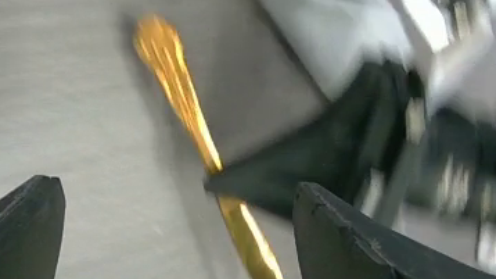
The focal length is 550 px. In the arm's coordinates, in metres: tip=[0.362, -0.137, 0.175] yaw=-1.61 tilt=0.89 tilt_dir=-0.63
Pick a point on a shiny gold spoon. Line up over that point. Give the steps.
Shiny gold spoon: at (157, 42)
Going straight down, the gripper lands at: (1, 111)
Gap right in the picture ≈ 0.088 m
Gap up in the picture ≈ 0.034 m
Picture right, in the arm's axes = (cos(yaw), sin(yaw)) = (cos(-1.61), sin(-1.61)) = (-0.039, -0.999)
Picture up, in the arm's axes = (-sin(yaw), cos(yaw)) = (0.999, -0.039)
Move = gap right · picture right + gap up · picture up = 0.088 · (-0.039, -0.999) + 0.034 · (0.999, -0.039) = (0.031, -0.089) m
Target = tip + move = (0.362, -0.137) + (0.031, -0.089) = (0.393, -0.226) m
Distance to move = √(0.031² + (-0.089)²) = 0.094 m
Lined up before the move (within 0.02 m)? 0.094 ≥ 0.02, so no
